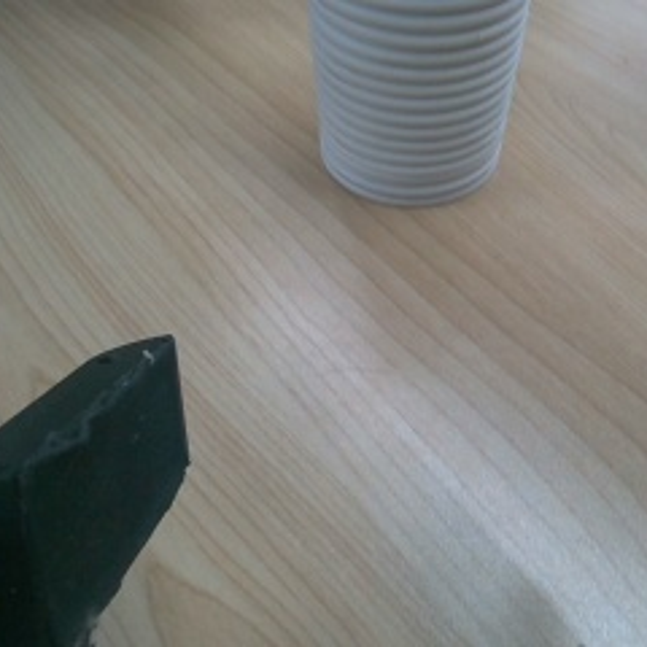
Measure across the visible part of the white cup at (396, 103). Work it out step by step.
Physical size ≈ 6.5 cm
Opposite edges: (319, 103), (508, 103)
Size in pixels = 508 − 319 = 189 px
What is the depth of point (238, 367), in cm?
17.9
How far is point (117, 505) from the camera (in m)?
0.071
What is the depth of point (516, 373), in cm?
18.1
